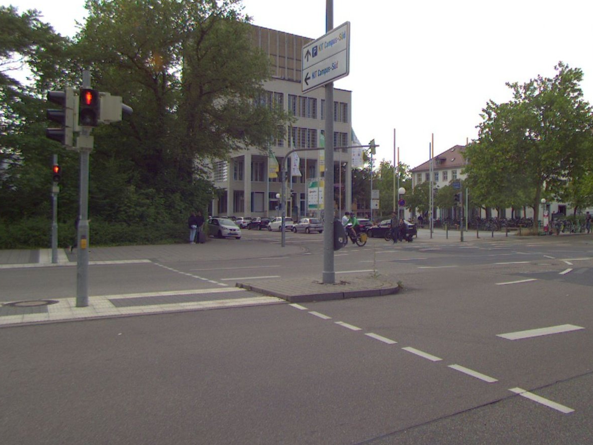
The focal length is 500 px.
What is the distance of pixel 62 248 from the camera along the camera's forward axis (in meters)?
19.6

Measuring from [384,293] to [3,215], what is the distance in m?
20.1

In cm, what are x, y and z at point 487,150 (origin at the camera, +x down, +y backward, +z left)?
(-517, -3662, -1431)

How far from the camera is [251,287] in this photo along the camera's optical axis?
8.94m

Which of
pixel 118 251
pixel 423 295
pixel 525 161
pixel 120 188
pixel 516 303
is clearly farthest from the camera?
pixel 525 161

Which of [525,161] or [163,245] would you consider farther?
[525,161]

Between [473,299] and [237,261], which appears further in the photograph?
[237,261]

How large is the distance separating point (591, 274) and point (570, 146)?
91.7 ft

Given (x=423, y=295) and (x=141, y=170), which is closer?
(x=423, y=295)

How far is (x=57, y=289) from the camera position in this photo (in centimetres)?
925

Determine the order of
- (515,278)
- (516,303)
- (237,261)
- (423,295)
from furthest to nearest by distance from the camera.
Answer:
1. (237,261)
2. (515,278)
3. (423,295)
4. (516,303)

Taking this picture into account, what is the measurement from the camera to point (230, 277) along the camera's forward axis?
436 inches

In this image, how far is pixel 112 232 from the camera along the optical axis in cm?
2348

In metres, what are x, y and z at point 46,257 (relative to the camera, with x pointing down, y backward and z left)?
(1.10, -16.87, 8.31)

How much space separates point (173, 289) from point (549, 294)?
21.1 ft

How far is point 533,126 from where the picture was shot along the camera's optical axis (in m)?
39.6

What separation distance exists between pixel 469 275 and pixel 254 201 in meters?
61.4

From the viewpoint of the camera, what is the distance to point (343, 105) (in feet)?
237

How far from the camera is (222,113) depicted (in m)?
29.7

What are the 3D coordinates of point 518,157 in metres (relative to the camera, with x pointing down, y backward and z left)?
(-4.65, -36.21, -16.51)

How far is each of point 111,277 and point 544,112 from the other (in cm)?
3516

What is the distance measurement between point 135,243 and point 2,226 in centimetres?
559

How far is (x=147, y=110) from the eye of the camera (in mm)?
34553
